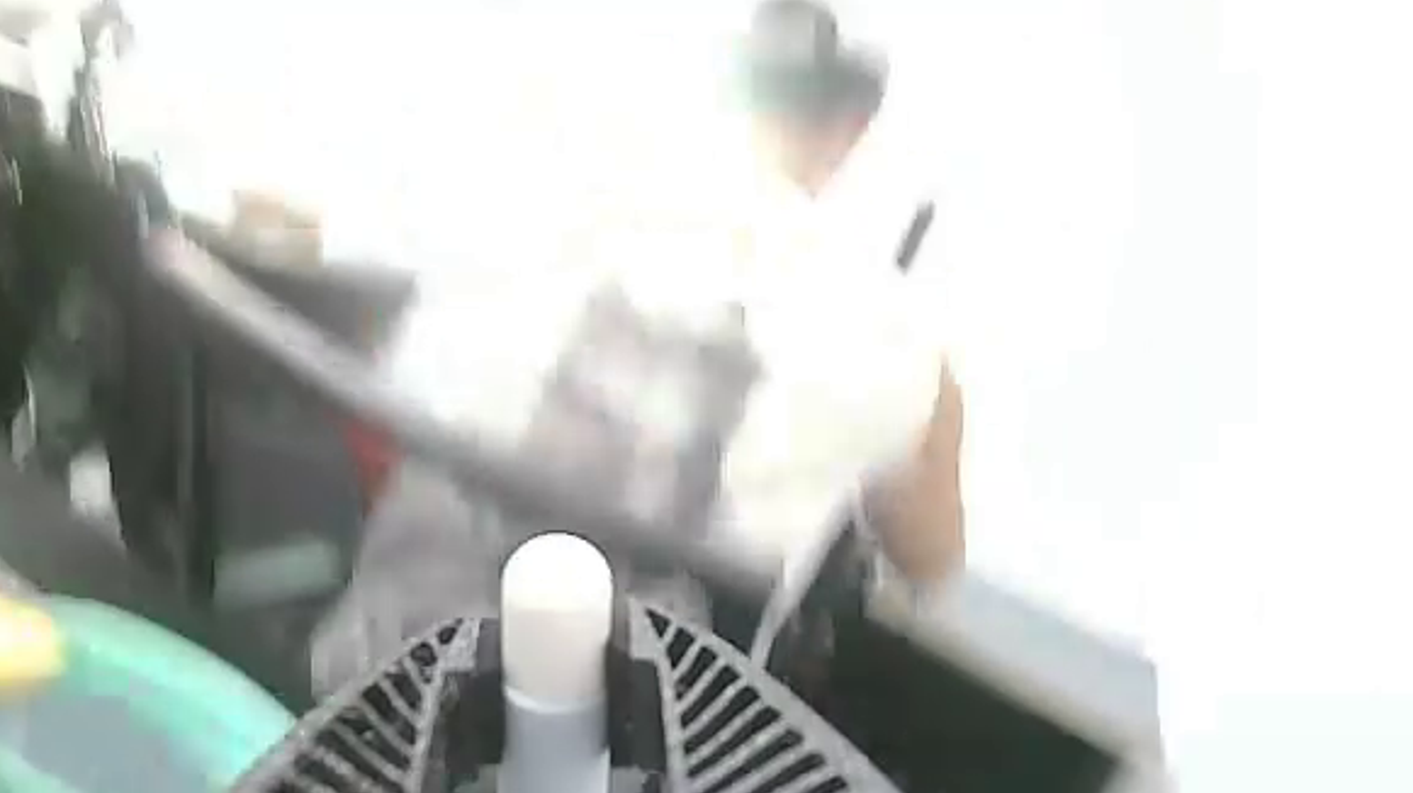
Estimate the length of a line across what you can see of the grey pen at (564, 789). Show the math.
Actual size: about 1.4 cm
Edges: (497, 788), (608, 790)
Size in the image = sqrt((608 - 497)^2 + (790 - 788)^2) = 111 px
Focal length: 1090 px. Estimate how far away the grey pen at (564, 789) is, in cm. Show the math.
Distance from the camera = focal length * actual size / size in the image = 1090 * 1.4 / 111 = 13.7 cm
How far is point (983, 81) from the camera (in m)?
1.53
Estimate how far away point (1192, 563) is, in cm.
134.8
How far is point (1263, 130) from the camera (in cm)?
133.7
